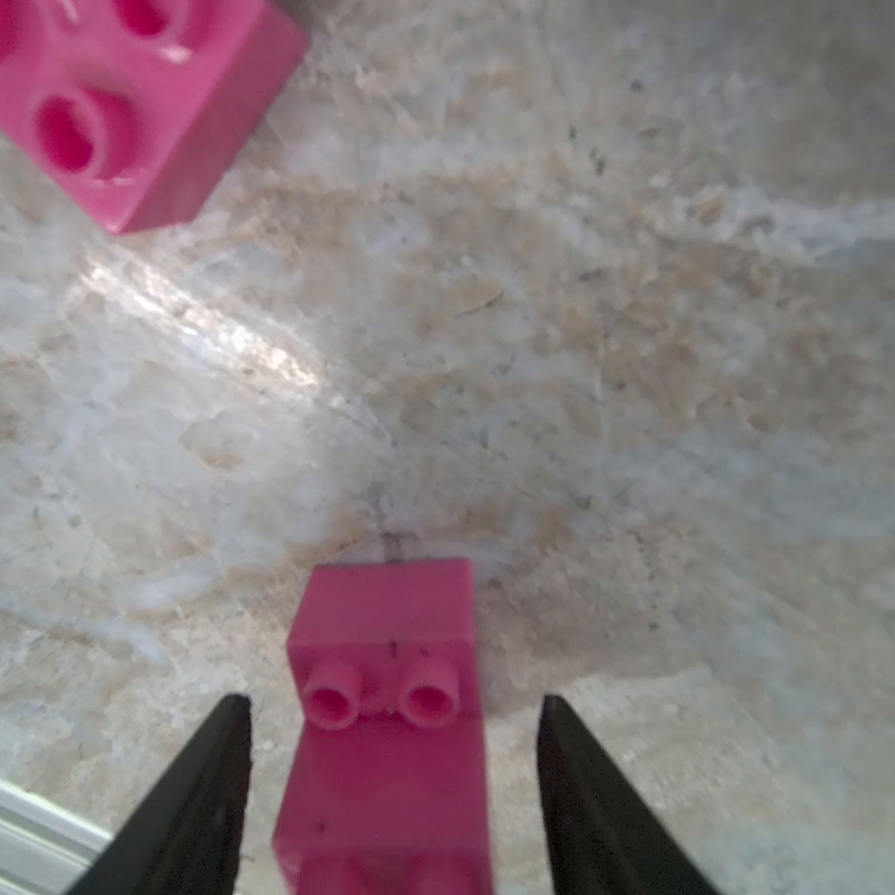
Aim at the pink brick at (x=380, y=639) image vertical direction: Up
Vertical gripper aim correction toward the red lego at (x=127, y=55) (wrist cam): Up
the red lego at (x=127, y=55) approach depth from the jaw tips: 0.006 meters
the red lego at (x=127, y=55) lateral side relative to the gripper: Left
